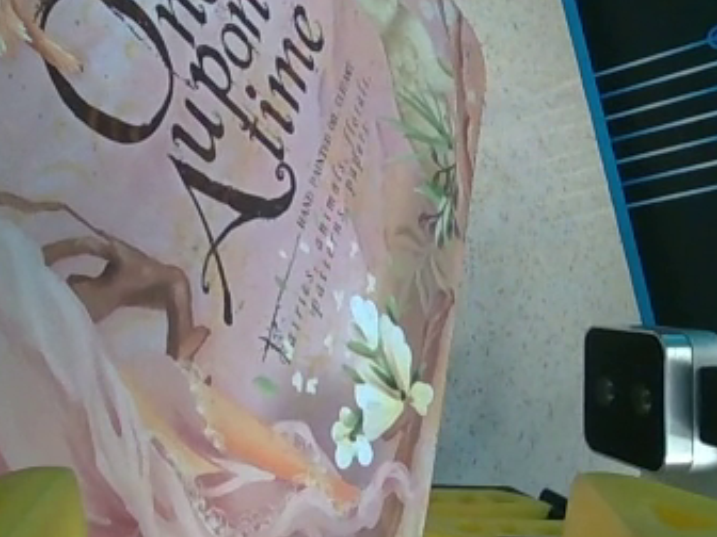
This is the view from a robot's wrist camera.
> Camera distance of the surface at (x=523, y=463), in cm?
42.3
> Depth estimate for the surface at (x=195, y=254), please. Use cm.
11.9
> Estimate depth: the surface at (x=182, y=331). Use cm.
11.5
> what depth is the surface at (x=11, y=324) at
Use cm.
9.3
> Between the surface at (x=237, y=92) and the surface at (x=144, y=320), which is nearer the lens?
surface at (x=144, y=320)
